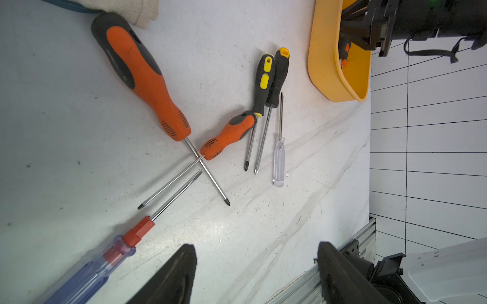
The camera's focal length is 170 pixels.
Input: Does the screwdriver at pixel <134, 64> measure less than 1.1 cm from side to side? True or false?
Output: False
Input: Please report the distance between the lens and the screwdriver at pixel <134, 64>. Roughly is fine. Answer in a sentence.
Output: Along the camera's viewing axis, the screwdriver at pixel <134, 64> is 13 cm out.
